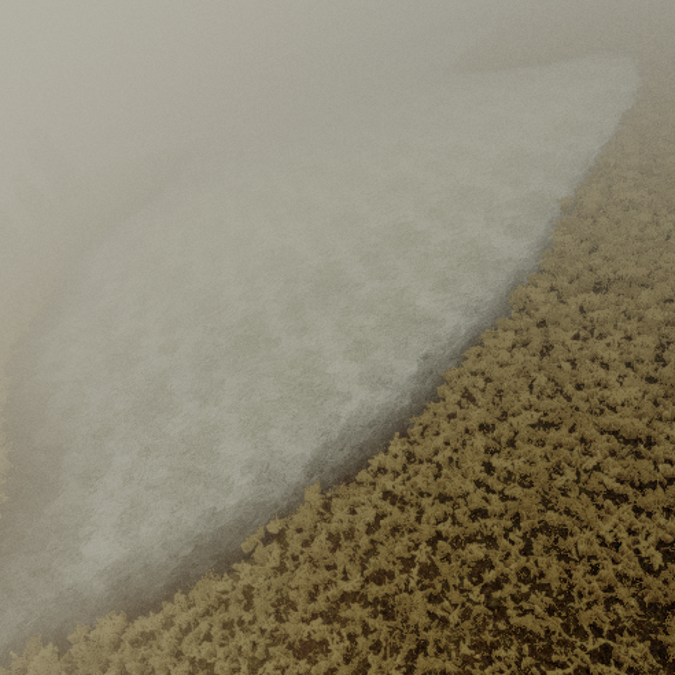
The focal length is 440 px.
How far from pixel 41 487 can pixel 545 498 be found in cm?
1744

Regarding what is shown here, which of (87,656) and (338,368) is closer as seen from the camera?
(87,656)

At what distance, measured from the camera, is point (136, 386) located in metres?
20.0

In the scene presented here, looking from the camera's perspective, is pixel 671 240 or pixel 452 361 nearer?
pixel 452 361

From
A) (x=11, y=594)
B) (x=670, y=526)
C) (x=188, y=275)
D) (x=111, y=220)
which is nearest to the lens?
(x=670, y=526)

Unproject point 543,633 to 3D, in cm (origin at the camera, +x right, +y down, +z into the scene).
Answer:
(411, 591, 888)

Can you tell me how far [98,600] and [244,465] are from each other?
549 centimetres

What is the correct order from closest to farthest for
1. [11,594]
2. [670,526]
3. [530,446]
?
[670,526]
[530,446]
[11,594]

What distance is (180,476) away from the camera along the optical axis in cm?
1521

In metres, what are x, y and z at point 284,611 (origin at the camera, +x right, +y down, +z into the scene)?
(-1.33, 6.76, 10.75)

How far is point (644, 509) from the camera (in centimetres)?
1049

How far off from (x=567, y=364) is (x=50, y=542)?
1780cm

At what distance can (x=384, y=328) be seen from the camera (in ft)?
61.1

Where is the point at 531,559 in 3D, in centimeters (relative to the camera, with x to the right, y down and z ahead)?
(438, 502, 1008)

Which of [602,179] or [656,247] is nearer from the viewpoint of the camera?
[656,247]

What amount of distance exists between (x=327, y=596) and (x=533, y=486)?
5.95m

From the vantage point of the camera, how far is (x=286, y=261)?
25992 millimetres

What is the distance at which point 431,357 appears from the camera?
16302mm
